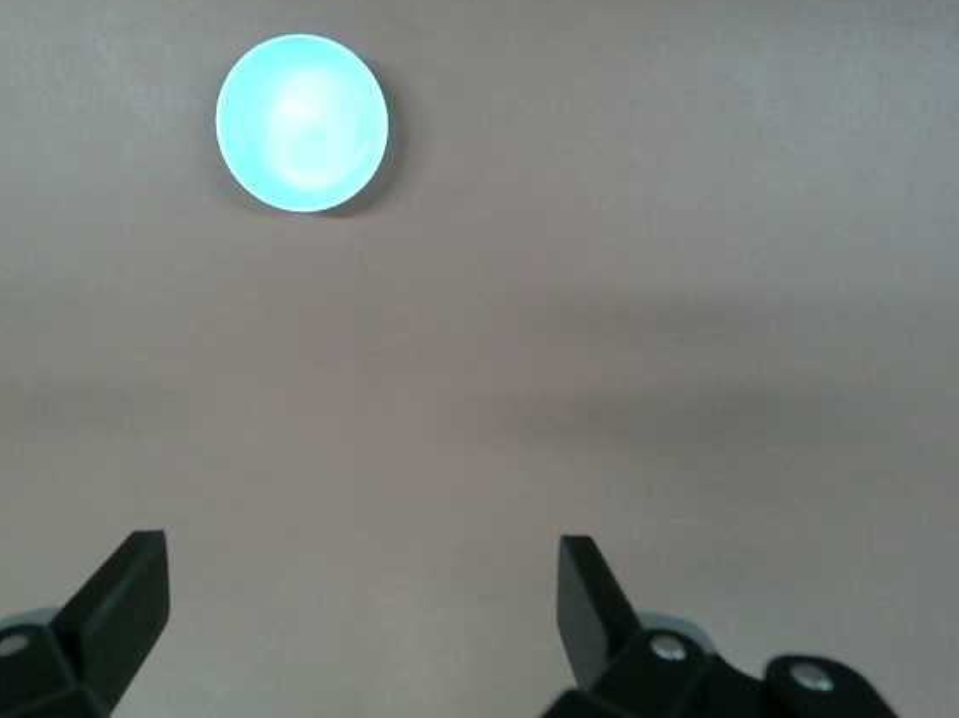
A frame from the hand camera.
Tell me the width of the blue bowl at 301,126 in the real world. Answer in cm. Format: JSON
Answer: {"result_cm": 12.3}
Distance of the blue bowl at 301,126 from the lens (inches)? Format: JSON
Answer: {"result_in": 19.6}
